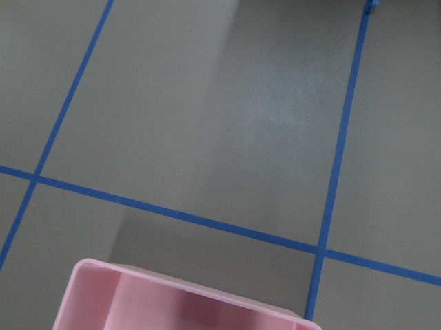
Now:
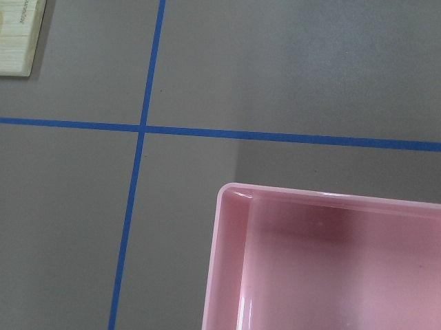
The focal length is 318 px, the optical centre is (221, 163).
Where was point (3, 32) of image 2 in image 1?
out of view
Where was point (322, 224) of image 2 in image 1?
[183, 302]
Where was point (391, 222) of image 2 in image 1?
[242, 308]
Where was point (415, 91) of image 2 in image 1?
[282, 192]
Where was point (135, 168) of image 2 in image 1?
[18, 217]
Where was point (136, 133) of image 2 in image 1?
[28, 181]
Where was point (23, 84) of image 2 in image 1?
out of view
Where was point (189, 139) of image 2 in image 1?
[79, 197]
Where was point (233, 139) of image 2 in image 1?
[120, 205]
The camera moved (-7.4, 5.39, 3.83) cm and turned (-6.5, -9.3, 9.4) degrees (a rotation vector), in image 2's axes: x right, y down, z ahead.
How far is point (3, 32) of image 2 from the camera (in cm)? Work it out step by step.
In image 1: out of view, so can't triangulate
Estimated depth ~ 54.5 cm
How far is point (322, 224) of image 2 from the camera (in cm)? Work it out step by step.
In image 1: (183, 302)
Lens distortion: small
Corrected for the turn = (183, 302) rotated by (6.5, 9.3, -9.4) degrees = (254, 261)
Shift in x = 254 - 322 = -68 px
Pixels from centre = 254 - 221 = 33 px
Depth = (focal length * move right - pixels from centre * move ahead) / shift = (318 * (-7.4) - 33 * 3.83) / (-68) = (-2353.2 - 126.39) / (-68) = -2479.59 / (-68) = 36.5 cm
